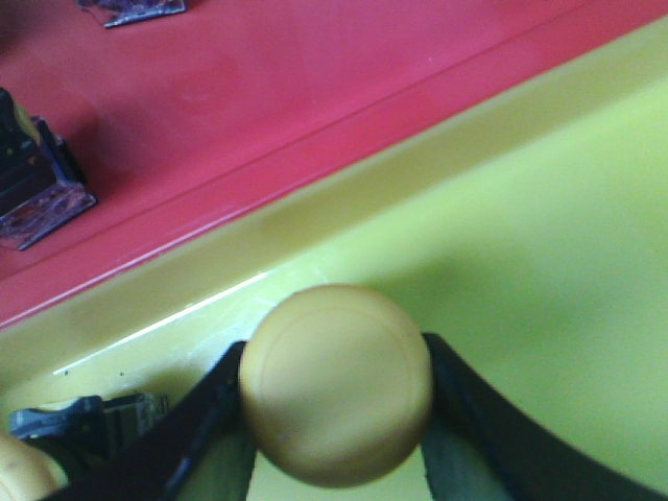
### Answer down or up: on screen, which way is the red tray seen at (x=262, y=73) from the yellow tray seen at (x=522, y=209)?
up

### Horizontal centring check: should the yellow tray seen at (x=522, y=209) move left or right, with the camera held still?
left

### Compared with the yellow tray seen at (x=522, y=209), which side is the red tray seen at (x=262, y=73) on in the image, left or right?
left

